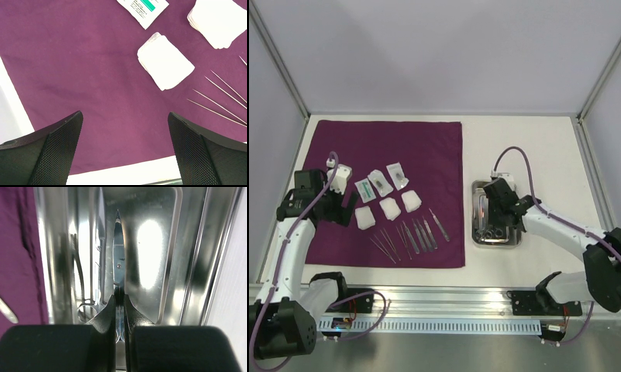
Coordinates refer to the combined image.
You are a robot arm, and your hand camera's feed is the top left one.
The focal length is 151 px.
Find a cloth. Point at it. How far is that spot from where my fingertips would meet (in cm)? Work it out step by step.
Where the fingertips would meet: pixel (124, 114), depth ≈ 14.9 cm
Cloth: pixel (85, 77), depth ≈ 23.1 cm
Ahead = object depth - fingertip depth = 23.1 - 14.9 = 8.2 cm
Right of the fingertips ≈ -6.2 cm
Down from the fingertips ≈ -4.5 cm
Distance = √(ahead² + right² + down²) = √(8.2² + (-6.2)² + (-4.5)²) = 11.2 cm
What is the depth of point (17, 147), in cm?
6.1
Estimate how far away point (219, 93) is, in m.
0.232
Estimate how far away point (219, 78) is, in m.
0.228
